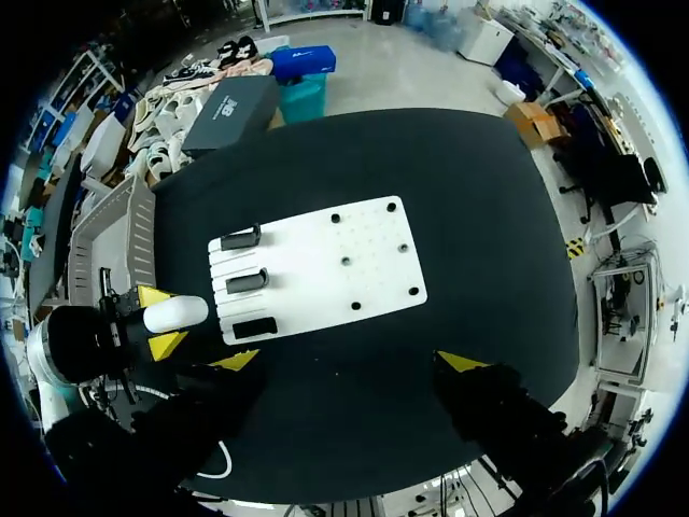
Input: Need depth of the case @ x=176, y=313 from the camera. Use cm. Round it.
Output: 12 cm
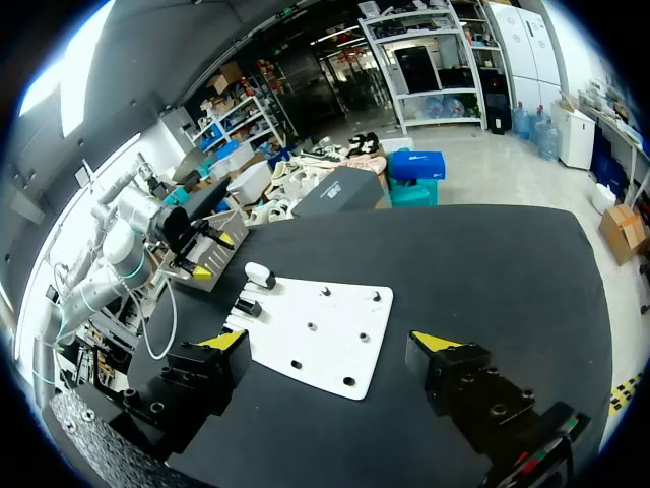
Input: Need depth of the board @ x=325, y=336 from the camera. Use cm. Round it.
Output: 28 cm
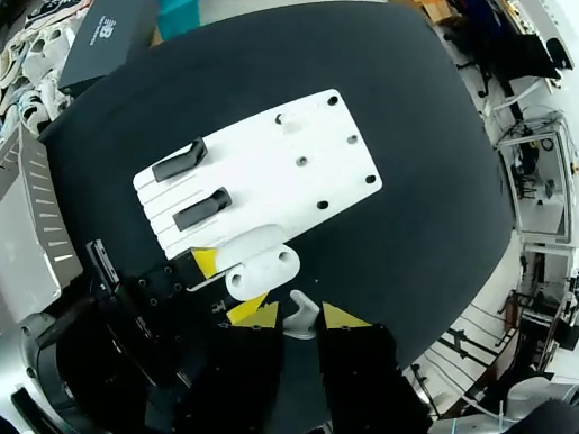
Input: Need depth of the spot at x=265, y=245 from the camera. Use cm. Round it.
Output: 14 cm
